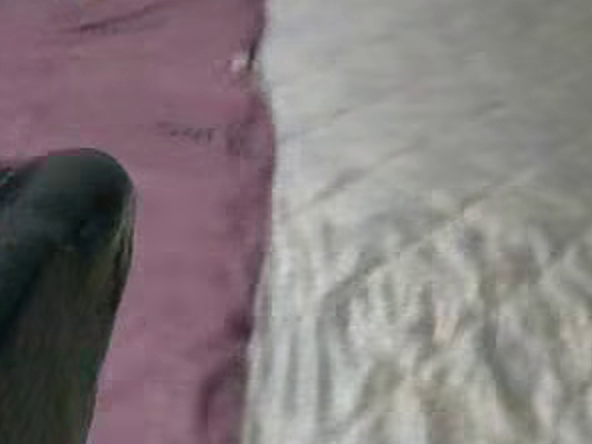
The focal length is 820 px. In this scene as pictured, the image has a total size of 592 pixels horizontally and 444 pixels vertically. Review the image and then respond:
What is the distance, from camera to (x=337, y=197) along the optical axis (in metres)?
0.746

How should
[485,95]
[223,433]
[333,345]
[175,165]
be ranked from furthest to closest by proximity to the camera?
[485,95] > [175,165] > [333,345] > [223,433]

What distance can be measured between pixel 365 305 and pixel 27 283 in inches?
22.69

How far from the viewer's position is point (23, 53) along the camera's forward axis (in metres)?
0.859

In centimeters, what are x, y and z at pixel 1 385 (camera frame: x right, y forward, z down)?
(-2.3, 6.7, 1.3)

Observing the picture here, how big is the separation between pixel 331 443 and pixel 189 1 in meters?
0.619

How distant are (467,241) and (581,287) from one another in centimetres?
10.2

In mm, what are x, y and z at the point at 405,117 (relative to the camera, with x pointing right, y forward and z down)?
(118, 872, -113)

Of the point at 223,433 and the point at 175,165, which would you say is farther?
the point at 175,165

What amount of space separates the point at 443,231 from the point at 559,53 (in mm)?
444

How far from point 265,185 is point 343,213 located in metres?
0.075

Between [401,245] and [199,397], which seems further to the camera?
[401,245]

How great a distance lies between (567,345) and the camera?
0.623m

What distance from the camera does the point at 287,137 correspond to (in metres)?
0.820

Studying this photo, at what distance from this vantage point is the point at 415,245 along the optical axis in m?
0.703

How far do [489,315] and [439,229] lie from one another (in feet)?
0.354

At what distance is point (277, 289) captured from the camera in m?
0.647

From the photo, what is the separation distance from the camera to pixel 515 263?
0.694 m

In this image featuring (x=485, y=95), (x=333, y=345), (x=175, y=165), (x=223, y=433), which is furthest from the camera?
(x=485, y=95)

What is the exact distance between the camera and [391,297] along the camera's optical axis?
0.649m

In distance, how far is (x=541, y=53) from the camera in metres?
1.031

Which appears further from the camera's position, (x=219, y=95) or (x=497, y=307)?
(x=219, y=95)

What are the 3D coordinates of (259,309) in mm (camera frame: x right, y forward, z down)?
(-27, 627, 65)
